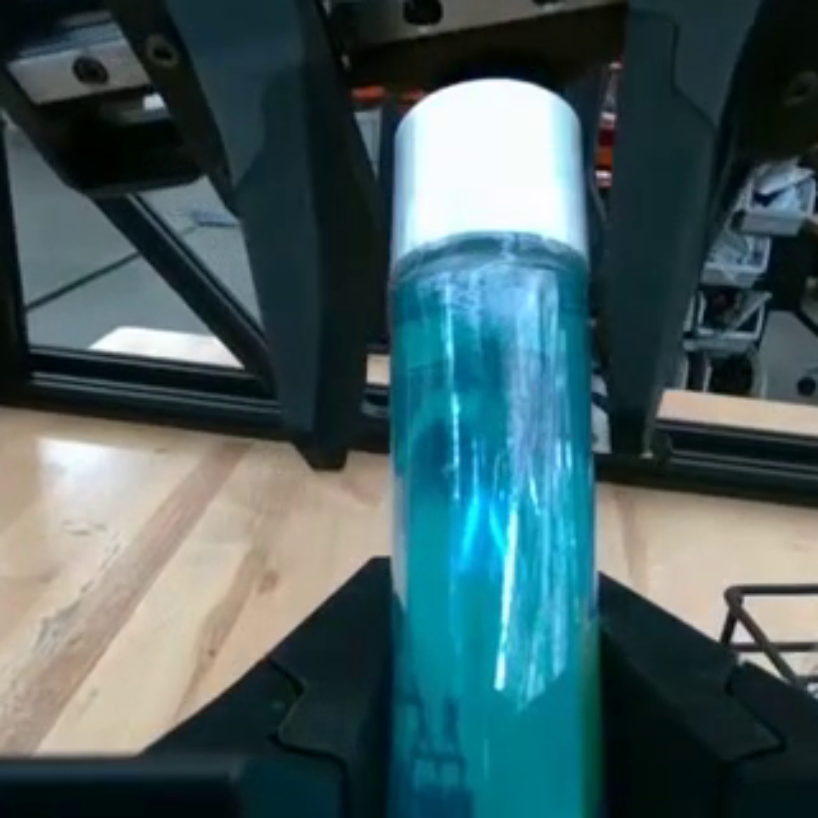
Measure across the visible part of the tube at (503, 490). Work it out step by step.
Physical size: about 1.9 cm
Edges: (396, 490), (592, 490)
Size in the image = 592 - 396 = 196 px
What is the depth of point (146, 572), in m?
0.40
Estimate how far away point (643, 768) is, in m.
0.07
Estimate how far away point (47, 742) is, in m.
0.30
